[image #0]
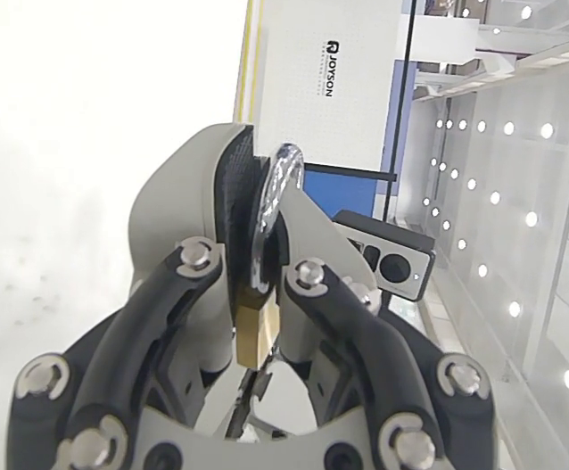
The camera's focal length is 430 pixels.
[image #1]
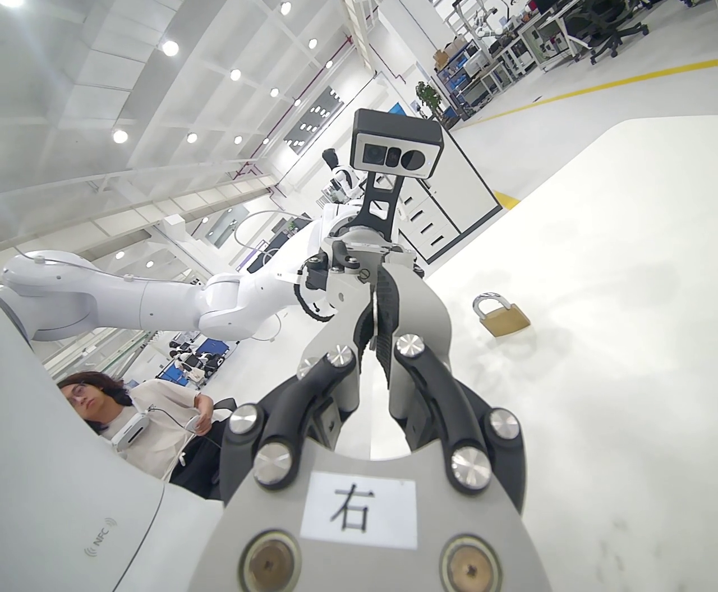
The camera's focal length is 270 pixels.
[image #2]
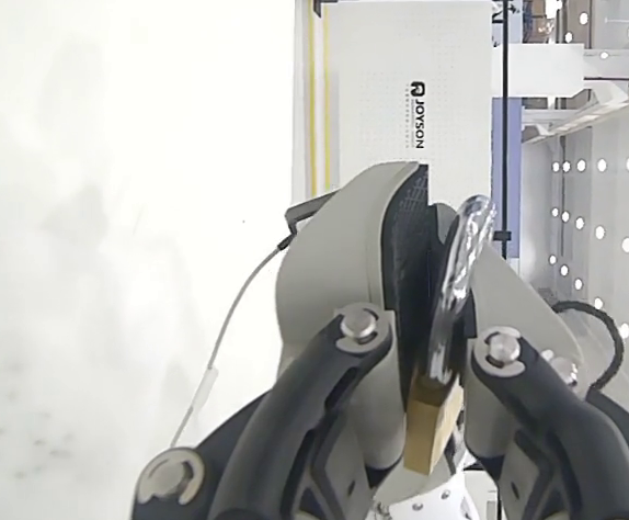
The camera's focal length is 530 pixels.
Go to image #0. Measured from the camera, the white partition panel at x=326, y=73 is 2.89 m away.
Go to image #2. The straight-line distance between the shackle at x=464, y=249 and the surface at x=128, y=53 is 0.32 m.
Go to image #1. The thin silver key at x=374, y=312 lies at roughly 0.11 m from the camera.
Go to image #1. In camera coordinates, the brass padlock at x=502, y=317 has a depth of 0.31 m.
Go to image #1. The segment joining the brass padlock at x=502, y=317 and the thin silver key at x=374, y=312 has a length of 0.25 m.
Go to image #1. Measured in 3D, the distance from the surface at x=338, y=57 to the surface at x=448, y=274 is 6.69 m.
